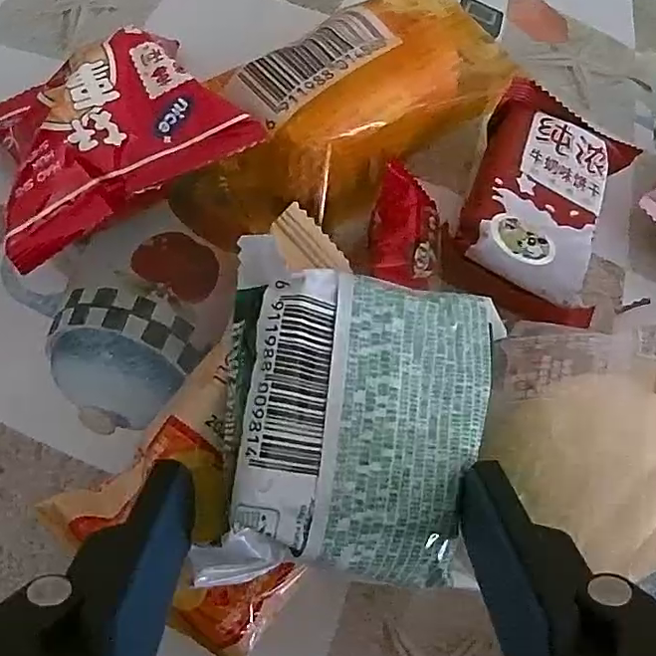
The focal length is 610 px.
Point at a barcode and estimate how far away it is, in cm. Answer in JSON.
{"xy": [294, 390], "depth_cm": 11.4}
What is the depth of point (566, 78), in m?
0.233
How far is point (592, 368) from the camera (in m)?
0.139
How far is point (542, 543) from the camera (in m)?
0.089
